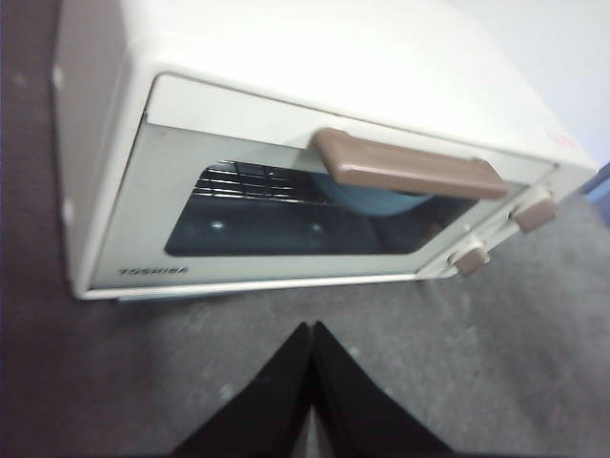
camera distance: the point at 578,62 less than the point at 356,86?
Options: Yes | No
No
ok so the point at 183,391 and the point at 547,262, which one is further away from the camera in this shot
Options: the point at 547,262 | the point at 183,391
the point at 547,262
What's the z-distance of the point at 249,34 from the camera?
Options: 0.399 meters | 0.857 meters | 0.186 meters
0.186 meters
Tell me whether the point at 111,180 is closer to the camera than the point at 355,57.
Options: Yes | No
Yes
How far apart are the point at 355,57 and the point at 249,34 in real space, point to point?
Options: 0.023 meters | 0.069 meters | 0.040 meters
0.069 meters
The point at 183,391 to the point at 111,180, how far?
Options: 0.521 meters | 0.292 meters | 0.163 meters | 0.091 meters
0.163 meters
